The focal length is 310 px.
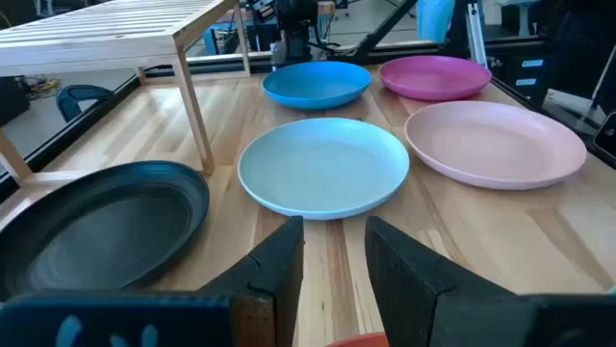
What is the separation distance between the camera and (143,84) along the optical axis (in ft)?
2.346

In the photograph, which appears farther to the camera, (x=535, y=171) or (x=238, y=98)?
(x=238, y=98)

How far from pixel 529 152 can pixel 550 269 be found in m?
0.187

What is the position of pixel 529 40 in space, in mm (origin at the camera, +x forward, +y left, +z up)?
(698, -498, 306)

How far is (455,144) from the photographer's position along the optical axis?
1.356 feet

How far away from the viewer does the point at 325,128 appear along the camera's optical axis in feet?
1.455

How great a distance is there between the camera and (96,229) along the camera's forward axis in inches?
12.60

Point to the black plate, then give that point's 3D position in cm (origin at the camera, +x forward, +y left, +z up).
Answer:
[96, 226], at (32.4, 22.4, -5.3)

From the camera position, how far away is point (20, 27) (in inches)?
15.65

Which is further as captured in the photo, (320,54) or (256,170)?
(320,54)

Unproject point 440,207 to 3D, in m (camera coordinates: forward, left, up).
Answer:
(0.320, -0.134, -0.032)

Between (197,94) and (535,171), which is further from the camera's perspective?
(197,94)

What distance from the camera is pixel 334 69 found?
2.001 ft

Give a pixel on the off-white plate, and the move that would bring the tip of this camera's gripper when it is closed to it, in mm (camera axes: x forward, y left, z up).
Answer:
(323, 166), offset (281, -7, 31)

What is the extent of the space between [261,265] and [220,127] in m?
0.470

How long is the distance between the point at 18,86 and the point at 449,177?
12.651 ft

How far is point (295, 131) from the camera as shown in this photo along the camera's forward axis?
0.439 metres

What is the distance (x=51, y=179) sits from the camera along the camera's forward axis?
0.401 meters

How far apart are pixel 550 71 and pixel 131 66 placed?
85.1cm
